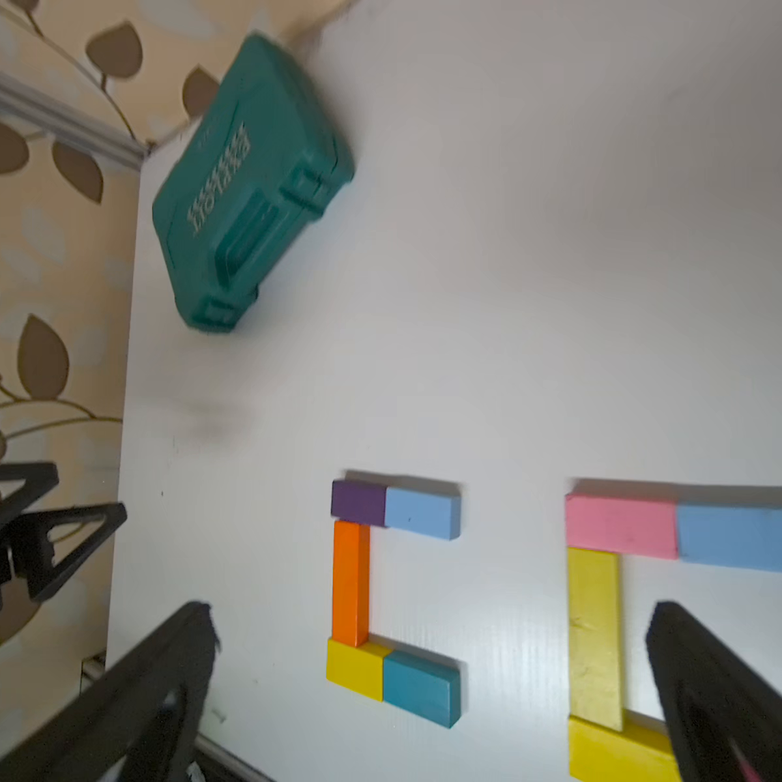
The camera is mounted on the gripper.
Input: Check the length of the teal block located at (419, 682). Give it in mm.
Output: approximately 60mm
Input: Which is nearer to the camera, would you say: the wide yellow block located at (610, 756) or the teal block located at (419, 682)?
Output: the wide yellow block
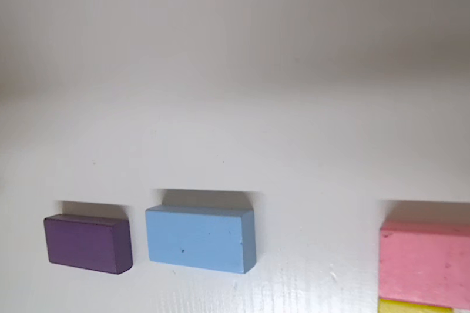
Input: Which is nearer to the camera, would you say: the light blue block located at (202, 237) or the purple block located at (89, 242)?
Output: the light blue block
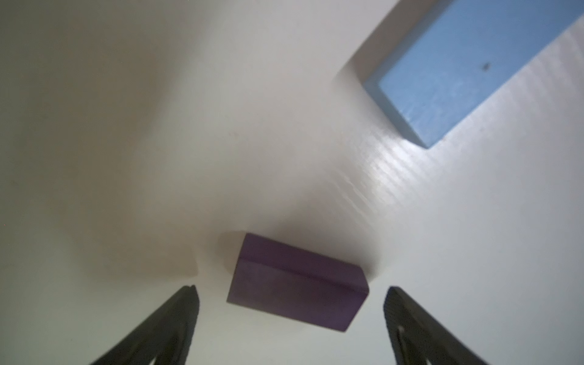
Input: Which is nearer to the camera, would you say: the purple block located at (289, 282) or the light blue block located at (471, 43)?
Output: the light blue block
